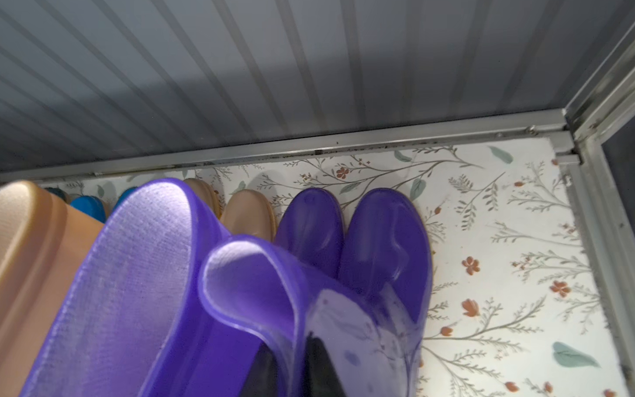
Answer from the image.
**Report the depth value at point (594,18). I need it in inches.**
10.7 inches

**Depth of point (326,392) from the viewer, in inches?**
2.8 inches

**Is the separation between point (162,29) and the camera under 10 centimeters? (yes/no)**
No

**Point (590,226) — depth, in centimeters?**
32.3 centimeters

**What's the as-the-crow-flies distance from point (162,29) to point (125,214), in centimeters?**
25.3 centimeters

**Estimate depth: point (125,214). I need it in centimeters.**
10.8 centimeters

